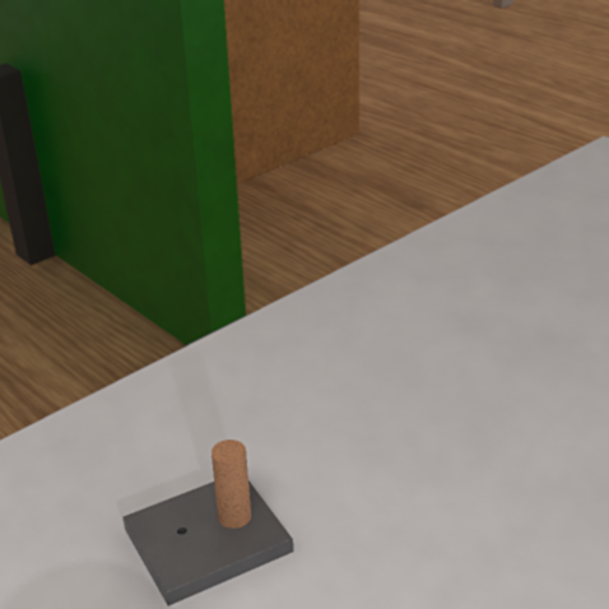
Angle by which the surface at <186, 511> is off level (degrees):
0
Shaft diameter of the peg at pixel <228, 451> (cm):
1.9
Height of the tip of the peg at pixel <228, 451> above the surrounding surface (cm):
4.8
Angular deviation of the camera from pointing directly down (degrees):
57
